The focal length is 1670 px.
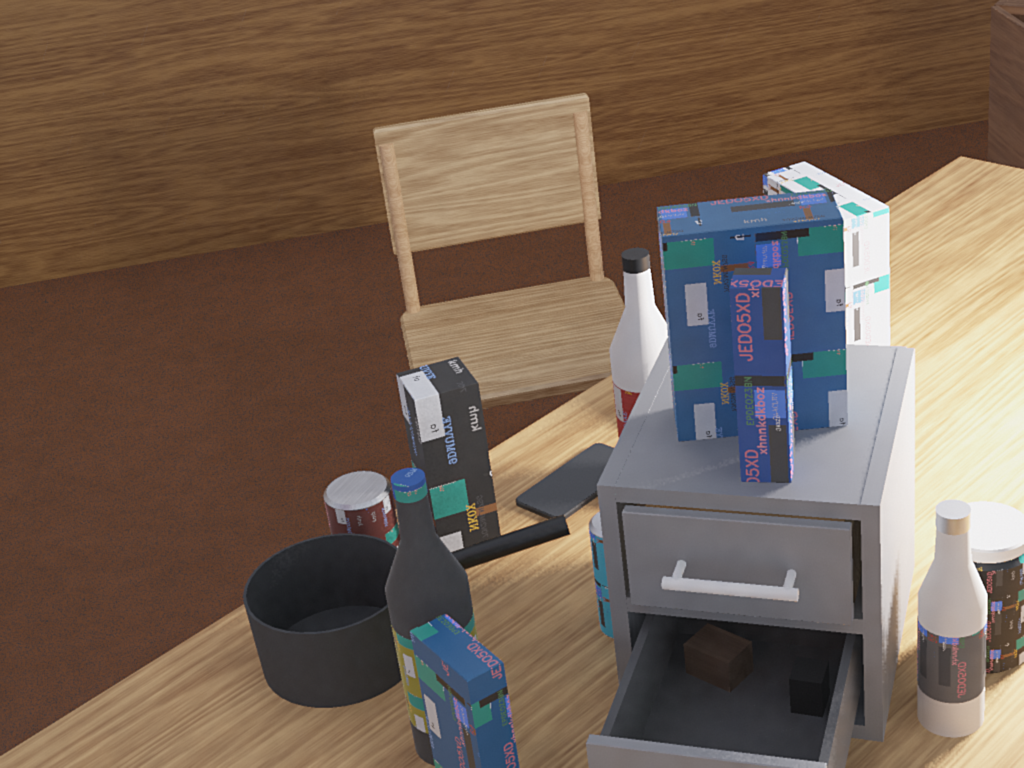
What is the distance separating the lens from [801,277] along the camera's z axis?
1.443m

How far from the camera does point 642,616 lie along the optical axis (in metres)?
1.597

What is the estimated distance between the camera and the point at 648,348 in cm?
181.3

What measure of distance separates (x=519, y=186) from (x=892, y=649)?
1.858m

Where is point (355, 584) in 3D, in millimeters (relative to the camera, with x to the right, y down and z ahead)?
(-168, 215, 1786)

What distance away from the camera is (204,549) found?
3.535 meters

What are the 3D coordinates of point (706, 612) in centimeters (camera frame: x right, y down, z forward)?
(17.7, 20.8, 151.4)

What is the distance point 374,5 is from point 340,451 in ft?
4.792

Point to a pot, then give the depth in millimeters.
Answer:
(340,598), 1795 millimeters

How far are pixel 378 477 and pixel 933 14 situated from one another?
3584 millimetres

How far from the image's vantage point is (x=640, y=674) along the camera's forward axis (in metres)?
1.525

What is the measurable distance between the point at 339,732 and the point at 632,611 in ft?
1.054

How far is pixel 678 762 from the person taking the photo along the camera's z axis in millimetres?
1375

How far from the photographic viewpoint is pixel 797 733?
4.993 ft

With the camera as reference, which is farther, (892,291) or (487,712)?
(892,291)

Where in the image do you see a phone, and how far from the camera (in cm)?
[568,485], 194.9 cm

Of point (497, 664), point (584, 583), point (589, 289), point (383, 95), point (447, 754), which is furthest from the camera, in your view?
point (383, 95)

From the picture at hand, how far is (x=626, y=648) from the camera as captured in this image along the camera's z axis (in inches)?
61.57

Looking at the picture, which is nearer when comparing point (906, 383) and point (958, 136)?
point (906, 383)
